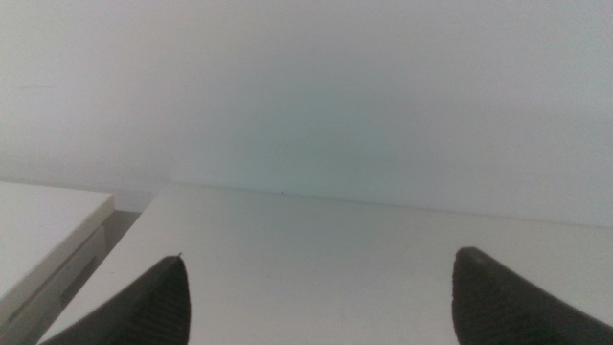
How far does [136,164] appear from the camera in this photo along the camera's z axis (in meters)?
0.656

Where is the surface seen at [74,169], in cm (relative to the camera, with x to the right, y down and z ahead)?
(-36.1, -0.9, 66.3)

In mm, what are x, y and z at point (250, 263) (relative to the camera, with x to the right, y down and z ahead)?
(-69, 100, 489)

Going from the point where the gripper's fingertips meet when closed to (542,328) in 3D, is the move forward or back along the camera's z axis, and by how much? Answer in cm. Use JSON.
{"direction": "back", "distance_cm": 4.1}

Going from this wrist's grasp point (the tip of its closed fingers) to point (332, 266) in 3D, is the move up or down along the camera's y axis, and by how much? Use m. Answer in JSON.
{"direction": "down", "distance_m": 0.078}

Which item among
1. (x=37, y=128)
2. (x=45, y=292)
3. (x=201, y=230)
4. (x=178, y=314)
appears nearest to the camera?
(x=178, y=314)

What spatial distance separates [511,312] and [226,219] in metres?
0.521

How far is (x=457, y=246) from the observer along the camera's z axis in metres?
0.579

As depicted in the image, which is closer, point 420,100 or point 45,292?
point 45,292

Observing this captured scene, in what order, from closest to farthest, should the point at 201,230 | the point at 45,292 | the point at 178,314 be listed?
1. the point at 178,314
2. the point at 45,292
3. the point at 201,230

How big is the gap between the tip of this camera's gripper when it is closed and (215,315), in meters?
0.315

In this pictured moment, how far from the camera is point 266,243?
533 millimetres

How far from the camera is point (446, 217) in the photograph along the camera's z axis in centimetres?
66.8

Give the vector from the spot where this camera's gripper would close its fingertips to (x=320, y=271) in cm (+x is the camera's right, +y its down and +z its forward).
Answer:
(0.7, 8.1, 36.9)

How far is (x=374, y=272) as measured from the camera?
19.60 inches

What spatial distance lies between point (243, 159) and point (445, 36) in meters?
0.327

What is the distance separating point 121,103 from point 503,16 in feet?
1.730

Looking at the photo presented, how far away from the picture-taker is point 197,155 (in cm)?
64.6

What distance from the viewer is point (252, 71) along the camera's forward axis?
596mm

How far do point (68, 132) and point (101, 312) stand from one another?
64.1cm

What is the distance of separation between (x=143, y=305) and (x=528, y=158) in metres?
0.642

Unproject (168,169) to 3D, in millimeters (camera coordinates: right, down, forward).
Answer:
(-216, -8, 657)

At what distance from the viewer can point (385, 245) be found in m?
0.563

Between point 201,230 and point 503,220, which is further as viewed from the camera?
point 503,220

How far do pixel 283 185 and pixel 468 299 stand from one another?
1.826 feet

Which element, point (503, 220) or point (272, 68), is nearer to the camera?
point (272, 68)

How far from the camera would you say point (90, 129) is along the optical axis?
63.6 cm
